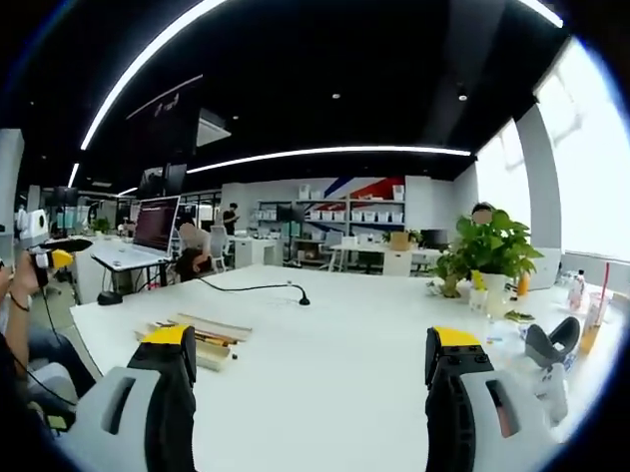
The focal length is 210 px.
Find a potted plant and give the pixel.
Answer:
[489, 253]

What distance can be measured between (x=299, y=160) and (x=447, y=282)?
499.6 cm

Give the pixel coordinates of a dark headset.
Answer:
[547, 344]

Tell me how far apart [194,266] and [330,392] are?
2.258m

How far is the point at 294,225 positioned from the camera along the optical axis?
409.6cm

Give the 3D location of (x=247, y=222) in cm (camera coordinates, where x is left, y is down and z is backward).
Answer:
(186.8, -38.5, -559.0)

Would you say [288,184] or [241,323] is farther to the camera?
[288,184]

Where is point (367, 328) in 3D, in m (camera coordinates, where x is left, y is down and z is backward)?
(-0.137, 0.239, -0.493)

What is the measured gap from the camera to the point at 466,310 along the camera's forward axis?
54.2cm

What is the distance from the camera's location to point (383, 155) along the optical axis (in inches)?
175.91

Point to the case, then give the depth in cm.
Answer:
(207, 347), 34.3 cm

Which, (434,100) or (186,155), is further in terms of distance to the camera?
(434,100)

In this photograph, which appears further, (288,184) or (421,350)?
(288,184)

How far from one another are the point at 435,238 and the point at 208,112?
4118 millimetres

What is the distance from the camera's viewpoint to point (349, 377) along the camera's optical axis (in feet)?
0.977

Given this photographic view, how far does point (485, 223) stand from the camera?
1.914 ft

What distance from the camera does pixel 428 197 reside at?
14.941 ft

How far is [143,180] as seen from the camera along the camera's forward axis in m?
1.522

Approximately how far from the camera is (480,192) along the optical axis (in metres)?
2.965

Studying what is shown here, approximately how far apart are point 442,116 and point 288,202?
13.883 ft
